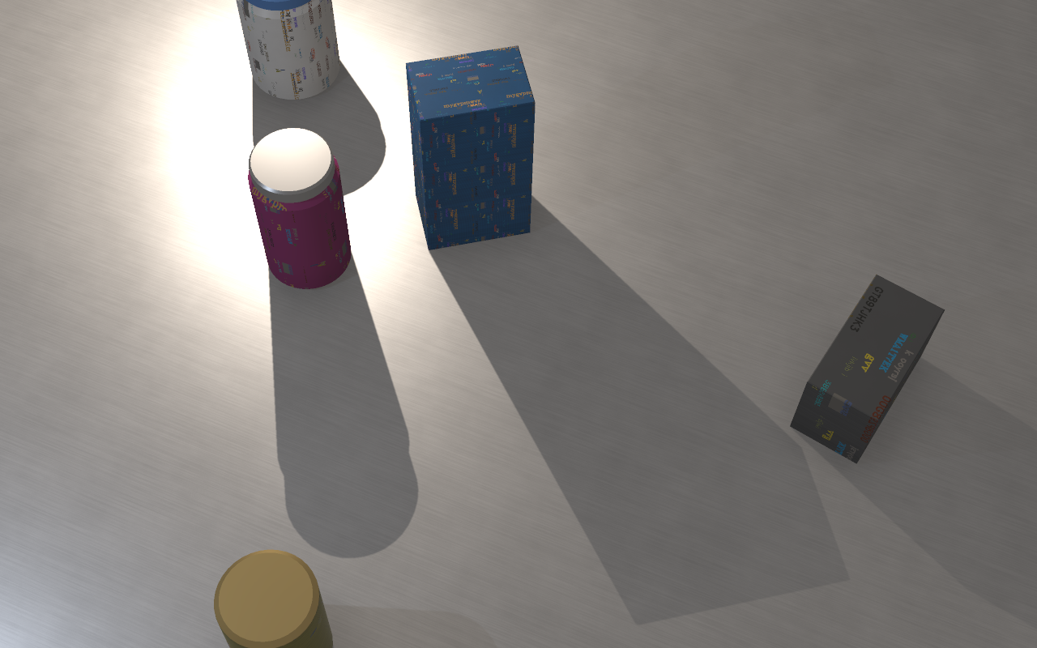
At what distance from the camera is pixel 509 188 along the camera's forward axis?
122.9 centimetres

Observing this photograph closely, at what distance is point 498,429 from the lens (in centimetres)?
118.7

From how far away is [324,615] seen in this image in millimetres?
1027

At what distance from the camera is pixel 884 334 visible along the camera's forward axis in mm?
1151

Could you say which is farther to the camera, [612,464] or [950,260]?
[950,260]

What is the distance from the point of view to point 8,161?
1327 millimetres

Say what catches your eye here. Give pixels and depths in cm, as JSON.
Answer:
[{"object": "box", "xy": [471, 146], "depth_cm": 116.8}, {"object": "can", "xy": [271, 603], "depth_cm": 98.8}]

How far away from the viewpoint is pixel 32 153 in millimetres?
1333

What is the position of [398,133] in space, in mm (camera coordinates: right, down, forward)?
(-116, -183, 1353)

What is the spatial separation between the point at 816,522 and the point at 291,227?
49.5cm

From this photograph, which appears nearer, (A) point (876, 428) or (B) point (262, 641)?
(B) point (262, 641)

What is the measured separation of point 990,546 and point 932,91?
482mm

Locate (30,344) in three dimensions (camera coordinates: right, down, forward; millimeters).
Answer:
(-424, 18, 1223)

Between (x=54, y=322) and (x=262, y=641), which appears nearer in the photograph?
(x=262, y=641)

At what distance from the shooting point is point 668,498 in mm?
1156

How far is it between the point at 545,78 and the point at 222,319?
0.404 meters

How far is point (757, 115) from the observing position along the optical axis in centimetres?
137.2

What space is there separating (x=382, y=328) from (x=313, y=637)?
31.9cm
